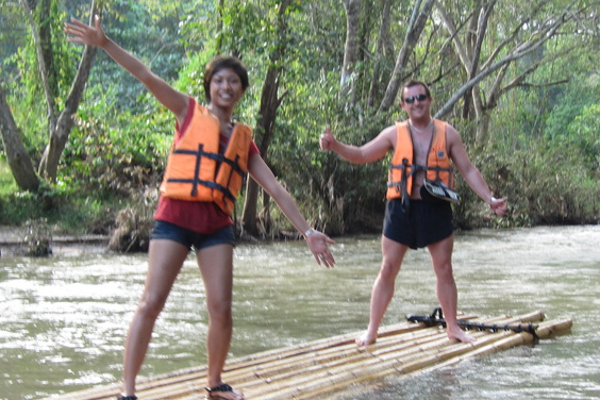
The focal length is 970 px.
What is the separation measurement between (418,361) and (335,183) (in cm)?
1393

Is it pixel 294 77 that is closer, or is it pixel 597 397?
pixel 597 397

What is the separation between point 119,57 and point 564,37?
109 feet

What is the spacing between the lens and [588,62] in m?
29.3

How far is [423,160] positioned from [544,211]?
20.1 metres

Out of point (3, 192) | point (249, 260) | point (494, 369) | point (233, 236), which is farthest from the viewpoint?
point (3, 192)

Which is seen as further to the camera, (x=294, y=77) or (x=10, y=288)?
(x=294, y=77)

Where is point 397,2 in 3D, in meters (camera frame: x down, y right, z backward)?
(-4.88, 2.41, -24.10)

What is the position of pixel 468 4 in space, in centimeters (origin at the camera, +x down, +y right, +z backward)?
(-532, 459, -2657)

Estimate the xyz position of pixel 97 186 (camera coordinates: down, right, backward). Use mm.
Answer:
(-272, -4151, -19759)

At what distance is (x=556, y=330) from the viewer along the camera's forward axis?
7.62 meters

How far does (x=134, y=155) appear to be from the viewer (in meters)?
19.9

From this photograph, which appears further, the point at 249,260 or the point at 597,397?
the point at 249,260

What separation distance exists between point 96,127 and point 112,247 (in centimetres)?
495

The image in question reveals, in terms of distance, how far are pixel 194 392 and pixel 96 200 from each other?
14.6 meters

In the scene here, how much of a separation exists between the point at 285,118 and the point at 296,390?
14423mm

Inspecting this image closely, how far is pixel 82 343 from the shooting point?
286 inches

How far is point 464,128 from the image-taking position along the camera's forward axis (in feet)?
77.6

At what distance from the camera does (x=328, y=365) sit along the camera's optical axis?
5.94 metres

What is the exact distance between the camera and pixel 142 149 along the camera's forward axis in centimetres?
1943

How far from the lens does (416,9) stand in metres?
21.8

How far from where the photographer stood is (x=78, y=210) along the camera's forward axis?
18494 mm

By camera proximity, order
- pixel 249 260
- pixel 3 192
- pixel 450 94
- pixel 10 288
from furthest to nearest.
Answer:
pixel 450 94, pixel 3 192, pixel 249 260, pixel 10 288
